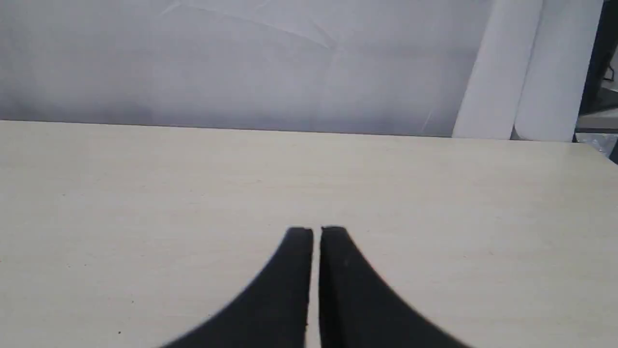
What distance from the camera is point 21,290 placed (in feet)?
1.193

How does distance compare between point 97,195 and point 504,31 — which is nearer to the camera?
point 97,195

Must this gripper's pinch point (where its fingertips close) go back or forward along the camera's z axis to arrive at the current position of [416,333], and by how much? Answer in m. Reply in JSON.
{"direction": "back", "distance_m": 0.054}

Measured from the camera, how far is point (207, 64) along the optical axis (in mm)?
676

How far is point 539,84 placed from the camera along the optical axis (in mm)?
685

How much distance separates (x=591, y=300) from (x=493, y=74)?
0.389 metres

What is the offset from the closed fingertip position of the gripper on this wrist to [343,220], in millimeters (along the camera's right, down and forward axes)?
(36, 37, 367)

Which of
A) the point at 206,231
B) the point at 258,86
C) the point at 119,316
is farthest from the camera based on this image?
the point at 258,86

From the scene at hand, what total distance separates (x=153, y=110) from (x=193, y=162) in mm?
180

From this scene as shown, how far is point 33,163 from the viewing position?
55.7cm

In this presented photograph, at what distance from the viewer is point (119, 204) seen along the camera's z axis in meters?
0.487

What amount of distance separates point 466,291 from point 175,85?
1.712 feet

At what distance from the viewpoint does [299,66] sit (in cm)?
68.3

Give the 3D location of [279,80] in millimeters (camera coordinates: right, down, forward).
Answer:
(-48, -134, 693)

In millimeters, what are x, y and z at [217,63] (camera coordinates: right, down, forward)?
(-144, -157, 677)

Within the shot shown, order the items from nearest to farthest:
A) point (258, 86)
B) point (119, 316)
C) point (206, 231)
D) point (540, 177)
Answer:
point (119, 316) < point (206, 231) < point (540, 177) < point (258, 86)

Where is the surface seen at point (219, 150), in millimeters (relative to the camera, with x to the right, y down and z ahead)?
(-131, -20, 629)

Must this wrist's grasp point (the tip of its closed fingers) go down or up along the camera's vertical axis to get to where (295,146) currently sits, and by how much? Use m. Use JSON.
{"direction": "up", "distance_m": 0.053}

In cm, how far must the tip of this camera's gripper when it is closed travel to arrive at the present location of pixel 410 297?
29.5

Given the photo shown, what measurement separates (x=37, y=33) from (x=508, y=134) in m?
0.751

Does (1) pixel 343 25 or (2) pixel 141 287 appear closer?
(2) pixel 141 287

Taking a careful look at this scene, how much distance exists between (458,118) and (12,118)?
735 millimetres

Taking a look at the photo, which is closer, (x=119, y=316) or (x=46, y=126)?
(x=119, y=316)

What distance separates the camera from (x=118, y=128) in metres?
0.674

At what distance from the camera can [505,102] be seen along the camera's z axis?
2.294ft

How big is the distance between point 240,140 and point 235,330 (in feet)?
1.998

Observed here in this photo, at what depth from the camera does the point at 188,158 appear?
1.959ft
